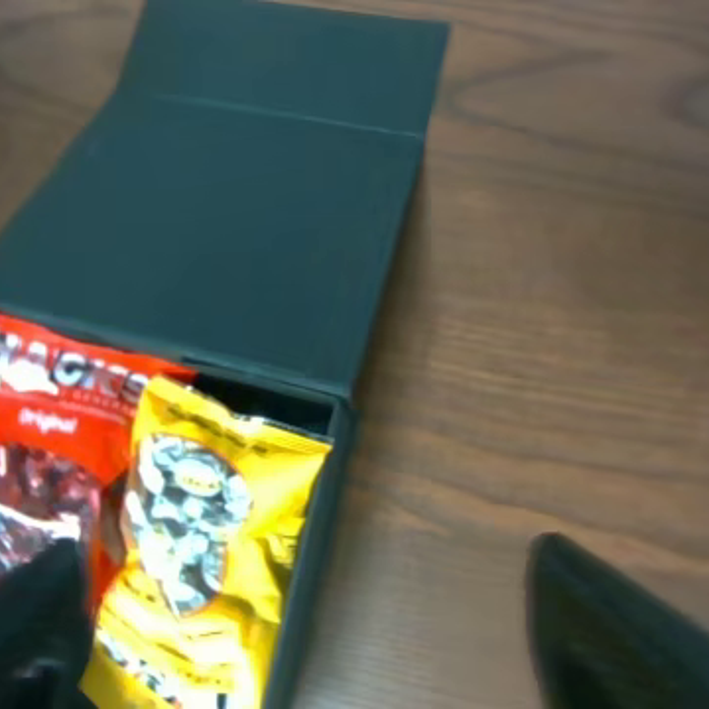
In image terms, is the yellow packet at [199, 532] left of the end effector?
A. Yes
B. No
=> A
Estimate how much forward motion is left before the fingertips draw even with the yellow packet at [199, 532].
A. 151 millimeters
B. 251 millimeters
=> A
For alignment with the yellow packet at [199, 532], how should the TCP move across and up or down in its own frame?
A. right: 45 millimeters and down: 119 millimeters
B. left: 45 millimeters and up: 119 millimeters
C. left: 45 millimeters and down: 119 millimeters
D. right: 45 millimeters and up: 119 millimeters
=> C
